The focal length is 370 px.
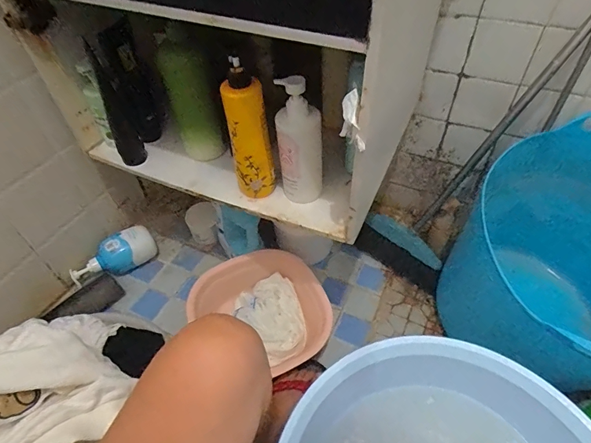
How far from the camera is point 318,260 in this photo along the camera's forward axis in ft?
3.25

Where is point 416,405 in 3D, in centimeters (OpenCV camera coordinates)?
(17.3, 26.3, 53.2)

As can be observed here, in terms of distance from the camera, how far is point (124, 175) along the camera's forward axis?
3.110 ft

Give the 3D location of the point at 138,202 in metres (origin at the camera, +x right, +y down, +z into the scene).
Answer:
(-0.429, -0.052, 1.022)

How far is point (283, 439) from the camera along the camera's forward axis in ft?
1.40

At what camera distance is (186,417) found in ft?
1.13

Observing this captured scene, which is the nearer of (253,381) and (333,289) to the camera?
(253,381)

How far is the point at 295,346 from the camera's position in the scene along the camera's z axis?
783 mm

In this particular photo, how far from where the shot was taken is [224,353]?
0.36m

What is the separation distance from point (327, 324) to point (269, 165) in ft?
1.18

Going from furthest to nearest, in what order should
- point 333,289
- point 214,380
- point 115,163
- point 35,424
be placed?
1. point 333,289
2. point 115,163
3. point 35,424
4. point 214,380

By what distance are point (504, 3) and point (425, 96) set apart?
21.4 cm

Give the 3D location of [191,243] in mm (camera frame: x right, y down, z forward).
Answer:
(-281, 59, 1012)

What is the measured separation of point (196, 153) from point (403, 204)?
0.59 m

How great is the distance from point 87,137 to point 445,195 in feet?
2.52

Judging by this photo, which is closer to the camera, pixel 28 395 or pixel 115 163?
pixel 28 395

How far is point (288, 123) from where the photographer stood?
0.54 m

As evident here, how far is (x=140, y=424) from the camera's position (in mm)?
342

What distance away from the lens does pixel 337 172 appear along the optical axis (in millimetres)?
618

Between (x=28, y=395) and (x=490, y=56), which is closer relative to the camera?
(x=28, y=395)

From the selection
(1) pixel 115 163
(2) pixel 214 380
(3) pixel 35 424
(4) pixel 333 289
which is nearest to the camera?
(2) pixel 214 380

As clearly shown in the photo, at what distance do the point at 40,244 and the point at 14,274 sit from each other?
7.7 cm

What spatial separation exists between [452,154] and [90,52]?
791 millimetres
